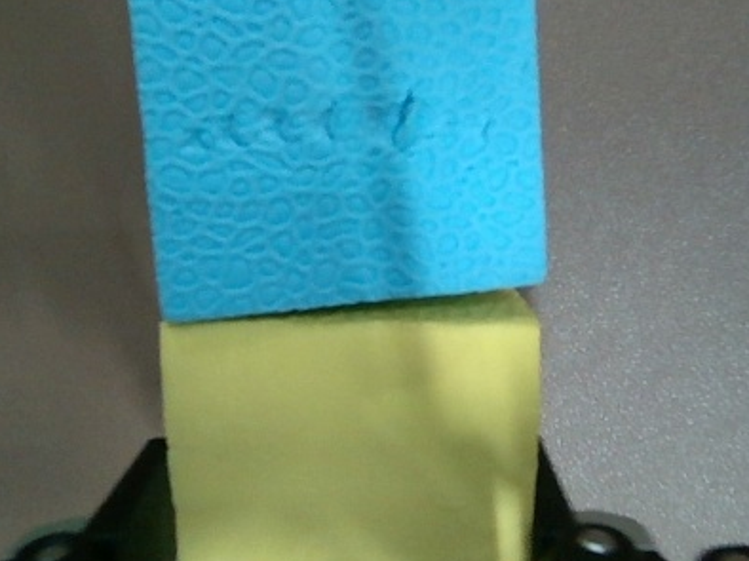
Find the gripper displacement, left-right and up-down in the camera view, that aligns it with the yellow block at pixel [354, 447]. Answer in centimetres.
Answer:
0.4 centimeters right; 2.4 centimeters up
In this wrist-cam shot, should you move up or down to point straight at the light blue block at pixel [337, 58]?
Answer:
Up
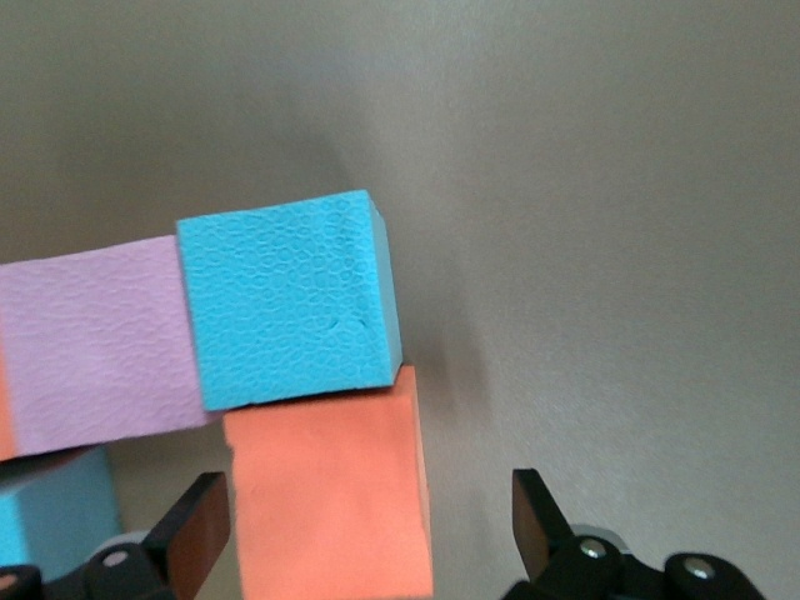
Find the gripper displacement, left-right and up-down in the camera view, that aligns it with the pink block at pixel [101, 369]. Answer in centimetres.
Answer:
8.0 centimeters left; 4.1 centimeters up
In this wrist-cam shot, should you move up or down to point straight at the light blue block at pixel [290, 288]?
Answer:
Up
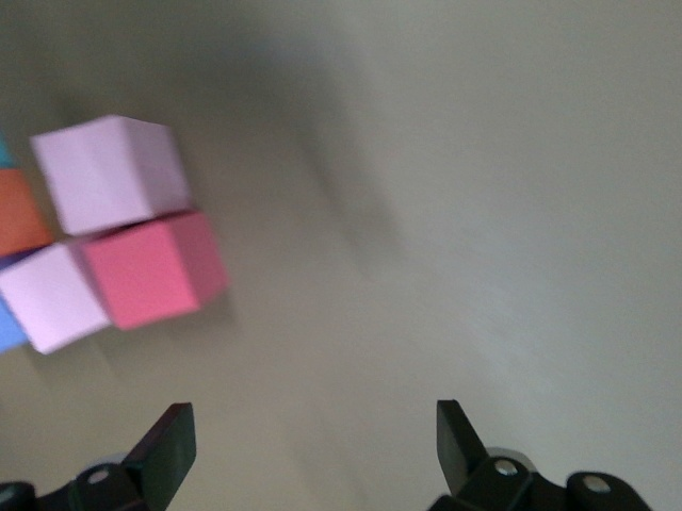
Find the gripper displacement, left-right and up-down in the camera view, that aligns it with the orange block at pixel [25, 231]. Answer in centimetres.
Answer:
22.5 centimeters left; 6.2 centimeters up
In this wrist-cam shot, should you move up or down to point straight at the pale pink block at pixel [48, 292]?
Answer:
Up
